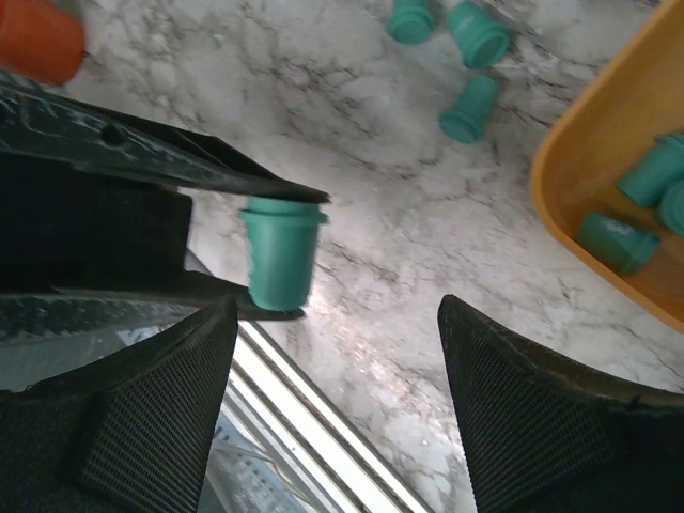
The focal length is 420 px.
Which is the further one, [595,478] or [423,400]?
[423,400]

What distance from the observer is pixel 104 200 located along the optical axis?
0.573ft

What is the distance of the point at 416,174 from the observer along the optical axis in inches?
13.38

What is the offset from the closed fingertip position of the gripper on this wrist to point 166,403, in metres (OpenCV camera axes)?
(-0.032, 0.013, -0.060)

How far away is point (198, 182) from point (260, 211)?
0.025 m

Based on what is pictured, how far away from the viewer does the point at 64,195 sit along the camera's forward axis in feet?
0.531

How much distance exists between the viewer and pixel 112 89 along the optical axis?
45.6 cm

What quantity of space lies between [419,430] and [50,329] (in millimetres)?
277

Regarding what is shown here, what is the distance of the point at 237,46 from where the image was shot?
1.309ft

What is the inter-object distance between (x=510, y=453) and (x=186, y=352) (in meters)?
0.076

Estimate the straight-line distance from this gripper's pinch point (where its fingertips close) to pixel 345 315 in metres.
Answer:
0.214

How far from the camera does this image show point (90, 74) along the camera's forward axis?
46.8 centimetres

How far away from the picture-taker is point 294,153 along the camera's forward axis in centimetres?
37.7

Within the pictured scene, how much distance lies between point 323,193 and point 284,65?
263mm

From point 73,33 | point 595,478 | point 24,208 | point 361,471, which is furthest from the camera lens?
point 73,33

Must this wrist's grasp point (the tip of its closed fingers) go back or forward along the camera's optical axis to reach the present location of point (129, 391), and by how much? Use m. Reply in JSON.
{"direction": "back", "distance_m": 0.075}

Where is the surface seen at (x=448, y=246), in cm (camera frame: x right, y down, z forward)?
(8.2, -1.0, 33.1)

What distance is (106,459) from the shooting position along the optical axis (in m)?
0.067

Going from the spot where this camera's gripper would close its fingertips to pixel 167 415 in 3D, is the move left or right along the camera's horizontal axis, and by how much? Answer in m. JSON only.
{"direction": "left", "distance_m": 0.032}

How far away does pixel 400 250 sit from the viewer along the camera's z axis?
0.345m

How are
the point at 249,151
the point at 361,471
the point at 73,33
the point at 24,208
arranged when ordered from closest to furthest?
1. the point at 24,208
2. the point at 361,471
3. the point at 249,151
4. the point at 73,33

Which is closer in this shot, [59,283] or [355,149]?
[59,283]

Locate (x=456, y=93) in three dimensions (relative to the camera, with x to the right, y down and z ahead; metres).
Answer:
(0.089, -0.130, 0.328)

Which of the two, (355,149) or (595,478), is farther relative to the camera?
(355,149)

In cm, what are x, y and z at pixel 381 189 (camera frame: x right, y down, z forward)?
(3.1, -5.8, 35.0)

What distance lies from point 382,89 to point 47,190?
0.267 m

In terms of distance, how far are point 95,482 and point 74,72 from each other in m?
0.546
